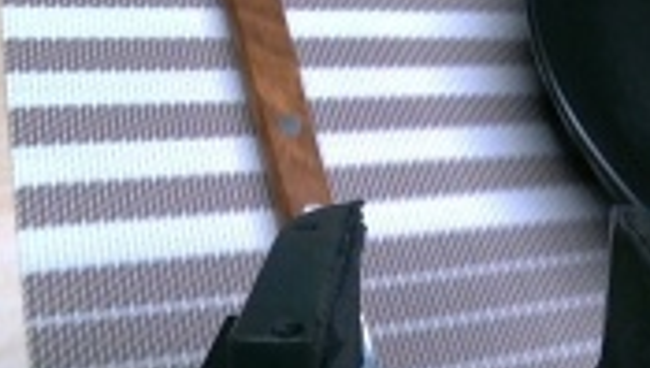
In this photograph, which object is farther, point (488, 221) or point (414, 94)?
point (414, 94)

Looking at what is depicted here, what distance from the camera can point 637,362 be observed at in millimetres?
88

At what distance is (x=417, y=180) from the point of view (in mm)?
219

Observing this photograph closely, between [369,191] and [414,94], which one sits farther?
[414,94]

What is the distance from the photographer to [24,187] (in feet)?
0.640

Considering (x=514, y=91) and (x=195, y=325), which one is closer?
(x=195, y=325)

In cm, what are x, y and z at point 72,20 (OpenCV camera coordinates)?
(-6.6, -4.3, 22.6)

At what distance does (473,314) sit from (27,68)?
128 mm

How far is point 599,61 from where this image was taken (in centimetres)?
24.6

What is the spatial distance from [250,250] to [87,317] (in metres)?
0.040

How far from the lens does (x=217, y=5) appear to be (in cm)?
24.0

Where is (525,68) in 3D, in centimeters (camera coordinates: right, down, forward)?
(6.4, -3.6, 25.2)

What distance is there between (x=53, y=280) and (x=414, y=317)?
8.2 centimetres

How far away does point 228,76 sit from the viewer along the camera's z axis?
0.226 metres

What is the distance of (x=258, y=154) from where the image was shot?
8.39 inches

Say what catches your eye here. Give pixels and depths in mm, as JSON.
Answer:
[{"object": "striped placemat", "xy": [117, 139], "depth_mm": 207}]

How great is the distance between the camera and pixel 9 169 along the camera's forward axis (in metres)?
0.197

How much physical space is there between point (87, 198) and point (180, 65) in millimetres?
48
